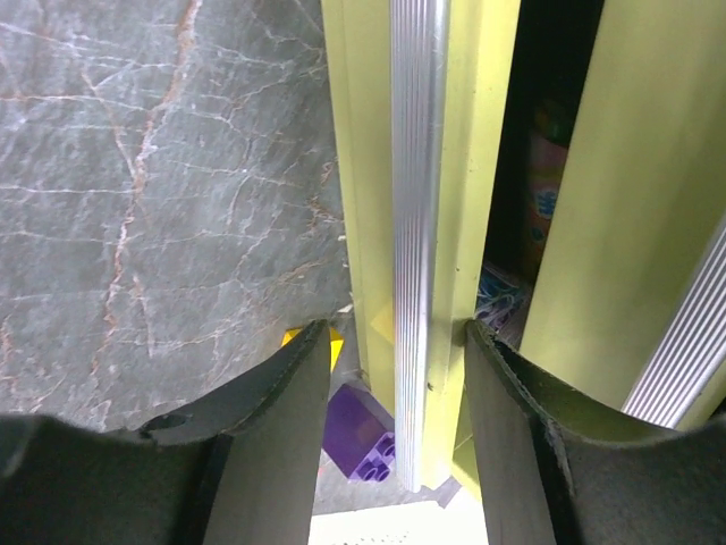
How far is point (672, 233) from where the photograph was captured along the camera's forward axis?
0.335 feet

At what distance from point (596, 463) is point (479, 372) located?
0.069 metres

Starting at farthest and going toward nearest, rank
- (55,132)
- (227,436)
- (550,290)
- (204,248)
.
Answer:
(204,248), (550,290), (55,132), (227,436)

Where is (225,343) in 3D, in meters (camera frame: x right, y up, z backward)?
(-0.054, -0.028, -0.199)

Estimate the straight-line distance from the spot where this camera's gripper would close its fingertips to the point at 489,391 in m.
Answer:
0.050

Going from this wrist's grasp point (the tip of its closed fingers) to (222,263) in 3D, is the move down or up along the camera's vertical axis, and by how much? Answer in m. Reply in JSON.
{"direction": "up", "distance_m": 0.020}

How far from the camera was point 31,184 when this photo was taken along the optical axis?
129mm

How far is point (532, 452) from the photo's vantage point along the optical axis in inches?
2.75

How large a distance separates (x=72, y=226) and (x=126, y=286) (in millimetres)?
27

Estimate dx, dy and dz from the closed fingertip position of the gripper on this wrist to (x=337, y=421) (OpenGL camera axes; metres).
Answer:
(-0.024, -0.063, -0.115)

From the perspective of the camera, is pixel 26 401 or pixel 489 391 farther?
pixel 26 401

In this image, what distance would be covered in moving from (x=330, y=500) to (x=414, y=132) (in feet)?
0.988

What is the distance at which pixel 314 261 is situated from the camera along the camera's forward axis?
0.677 feet

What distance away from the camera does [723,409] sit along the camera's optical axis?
0.348ft

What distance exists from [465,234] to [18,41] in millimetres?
109

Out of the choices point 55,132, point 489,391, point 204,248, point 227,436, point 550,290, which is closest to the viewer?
point 227,436

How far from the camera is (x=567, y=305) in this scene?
0.470ft

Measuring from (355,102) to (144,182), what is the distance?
2.59 inches

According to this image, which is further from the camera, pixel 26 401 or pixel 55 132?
pixel 26 401

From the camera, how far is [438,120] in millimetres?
103

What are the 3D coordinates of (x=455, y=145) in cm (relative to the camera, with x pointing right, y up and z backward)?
(2.0, 2.8, -10.6)

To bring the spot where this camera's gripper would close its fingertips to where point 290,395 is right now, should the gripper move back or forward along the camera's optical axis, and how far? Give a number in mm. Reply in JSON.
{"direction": "back", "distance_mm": 54}

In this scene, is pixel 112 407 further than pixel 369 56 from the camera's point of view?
Yes

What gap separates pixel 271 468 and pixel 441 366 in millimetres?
69

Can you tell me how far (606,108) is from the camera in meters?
0.108

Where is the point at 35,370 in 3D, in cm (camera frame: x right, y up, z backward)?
(-9.9, -3.0, -15.6)

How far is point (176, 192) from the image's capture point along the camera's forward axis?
0.153 metres
